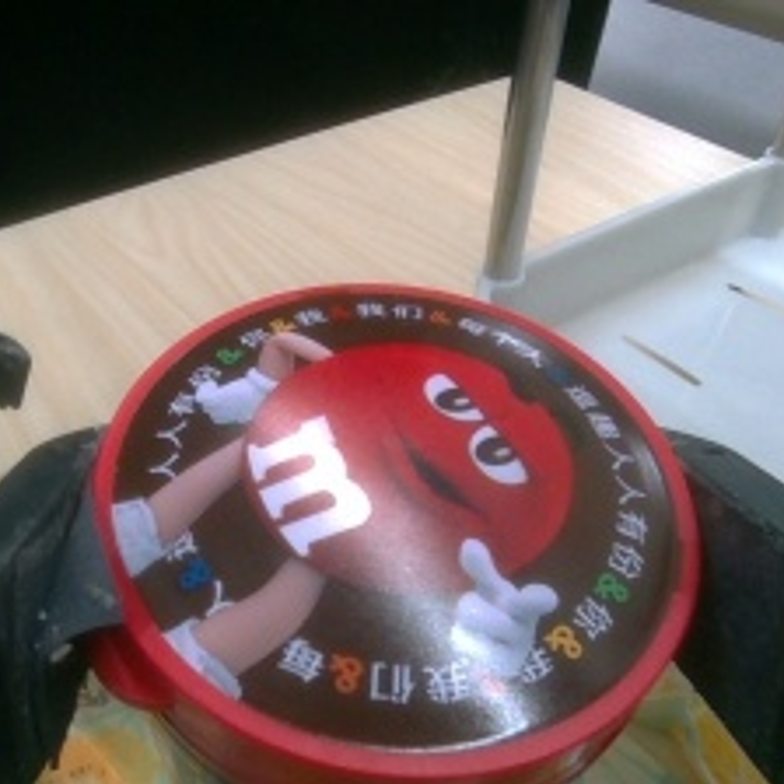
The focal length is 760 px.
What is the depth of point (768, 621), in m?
0.07
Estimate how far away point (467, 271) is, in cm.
39.4
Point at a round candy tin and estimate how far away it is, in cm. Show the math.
Position in the image: (400, 526)
Edges: (110, 558), (694, 558)
Apparent size = 694 - 110 = 584 px
True size ≈ 5.9 cm
Depth = focal length * true size / apparent size = 760 * 5.9 / 584 = 7.7 cm
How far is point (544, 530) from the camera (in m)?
0.08
